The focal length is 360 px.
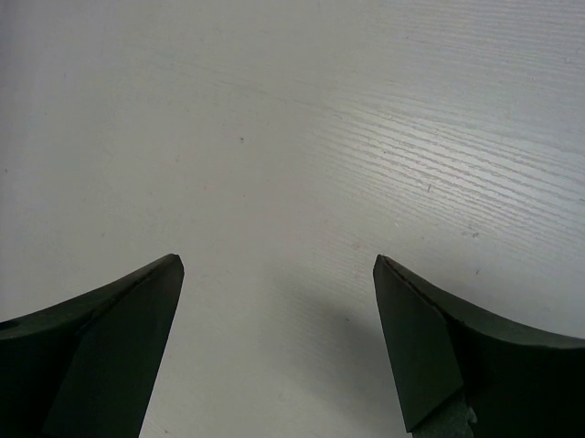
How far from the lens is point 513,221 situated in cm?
21.0

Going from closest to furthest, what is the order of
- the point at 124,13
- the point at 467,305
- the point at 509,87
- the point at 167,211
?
the point at 467,305, the point at 509,87, the point at 167,211, the point at 124,13

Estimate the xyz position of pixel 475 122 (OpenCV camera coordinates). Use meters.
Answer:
(0.113, -0.063, 0.220)

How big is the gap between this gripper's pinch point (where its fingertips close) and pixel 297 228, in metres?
0.123

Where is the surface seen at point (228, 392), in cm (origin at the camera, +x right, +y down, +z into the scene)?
(-5.4, 14.1, 29.7)

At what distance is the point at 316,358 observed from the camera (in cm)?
26.4

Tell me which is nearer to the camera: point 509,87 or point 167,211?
point 509,87

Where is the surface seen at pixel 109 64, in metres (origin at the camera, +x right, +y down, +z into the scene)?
(-0.190, -0.166, 0.366)

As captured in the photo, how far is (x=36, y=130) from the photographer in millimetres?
419

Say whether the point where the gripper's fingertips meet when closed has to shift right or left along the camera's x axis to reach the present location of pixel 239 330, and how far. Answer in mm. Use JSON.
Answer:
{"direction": "left", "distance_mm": 38}

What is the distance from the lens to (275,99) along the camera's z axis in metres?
0.281

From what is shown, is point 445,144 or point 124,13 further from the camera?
point 124,13

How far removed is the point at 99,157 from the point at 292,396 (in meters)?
0.302

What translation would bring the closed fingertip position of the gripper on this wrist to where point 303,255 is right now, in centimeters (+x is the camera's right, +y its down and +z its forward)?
(1.5, 0.6, 12.0)

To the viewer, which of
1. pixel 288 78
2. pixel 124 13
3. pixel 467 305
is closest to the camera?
pixel 467 305

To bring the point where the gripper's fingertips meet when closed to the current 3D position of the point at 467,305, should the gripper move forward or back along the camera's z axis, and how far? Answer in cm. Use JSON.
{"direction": "back", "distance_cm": 5.6}

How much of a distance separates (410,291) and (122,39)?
0.387 m

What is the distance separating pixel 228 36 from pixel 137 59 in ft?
0.355

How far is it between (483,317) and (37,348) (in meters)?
0.095

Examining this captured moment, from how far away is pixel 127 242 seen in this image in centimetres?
35.1

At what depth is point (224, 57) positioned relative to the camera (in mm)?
303

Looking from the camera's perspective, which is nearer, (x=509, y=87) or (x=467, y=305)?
(x=467, y=305)

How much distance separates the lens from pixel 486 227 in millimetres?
217

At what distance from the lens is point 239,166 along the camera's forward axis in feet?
0.966

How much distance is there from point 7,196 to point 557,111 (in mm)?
565

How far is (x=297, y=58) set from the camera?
0.896 feet

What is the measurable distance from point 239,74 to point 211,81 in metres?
0.028
